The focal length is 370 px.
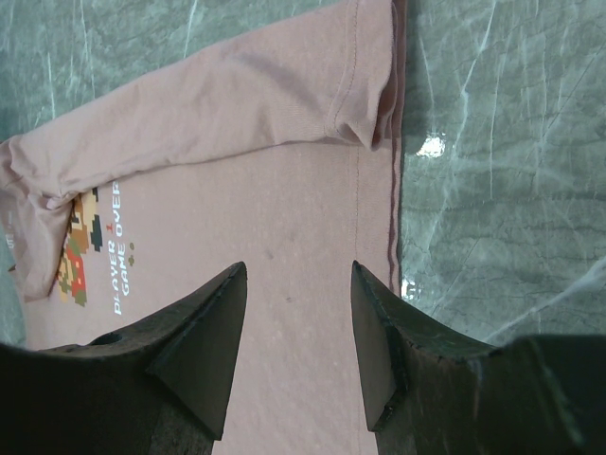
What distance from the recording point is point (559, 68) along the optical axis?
0.144 meters

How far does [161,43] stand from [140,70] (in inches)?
1.45

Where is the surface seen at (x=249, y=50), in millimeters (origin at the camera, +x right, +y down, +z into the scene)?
(-38, -108, 230)

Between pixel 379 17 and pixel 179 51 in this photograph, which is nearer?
pixel 379 17

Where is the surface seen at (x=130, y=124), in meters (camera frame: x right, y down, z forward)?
(-0.159, -0.089, 0.327)

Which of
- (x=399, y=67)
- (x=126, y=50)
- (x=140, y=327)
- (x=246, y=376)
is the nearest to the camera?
(x=140, y=327)

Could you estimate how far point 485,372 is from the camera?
40mm

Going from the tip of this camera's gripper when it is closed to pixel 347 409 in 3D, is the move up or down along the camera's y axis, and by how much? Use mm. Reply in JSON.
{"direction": "down", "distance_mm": 93}

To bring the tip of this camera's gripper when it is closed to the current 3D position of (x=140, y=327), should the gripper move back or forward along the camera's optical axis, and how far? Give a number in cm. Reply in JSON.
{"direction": "back", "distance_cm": 6.5}

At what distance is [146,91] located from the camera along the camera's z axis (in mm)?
305

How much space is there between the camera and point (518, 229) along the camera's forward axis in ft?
0.524

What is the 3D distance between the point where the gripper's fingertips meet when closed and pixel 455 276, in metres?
0.080

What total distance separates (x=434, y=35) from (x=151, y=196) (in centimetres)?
25.9

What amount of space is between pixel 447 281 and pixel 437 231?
0.024 meters

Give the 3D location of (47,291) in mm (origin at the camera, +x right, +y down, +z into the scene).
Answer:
(-361, 91, 506)

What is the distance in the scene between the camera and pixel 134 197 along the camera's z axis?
344 millimetres

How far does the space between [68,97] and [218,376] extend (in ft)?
1.415

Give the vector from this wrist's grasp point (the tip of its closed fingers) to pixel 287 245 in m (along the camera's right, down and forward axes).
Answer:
(-0.010, -0.006, 0.088)

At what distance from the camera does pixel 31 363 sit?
0.041 m

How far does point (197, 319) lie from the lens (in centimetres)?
8.9

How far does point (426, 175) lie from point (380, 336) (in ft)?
0.380

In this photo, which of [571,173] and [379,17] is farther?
[379,17]

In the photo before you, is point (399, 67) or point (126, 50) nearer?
point (399, 67)

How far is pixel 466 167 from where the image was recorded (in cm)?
16.9

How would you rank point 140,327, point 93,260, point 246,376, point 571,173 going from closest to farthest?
point 140,327, point 571,173, point 246,376, point 93,260

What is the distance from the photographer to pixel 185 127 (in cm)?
27.8

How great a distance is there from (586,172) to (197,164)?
0.778 feet
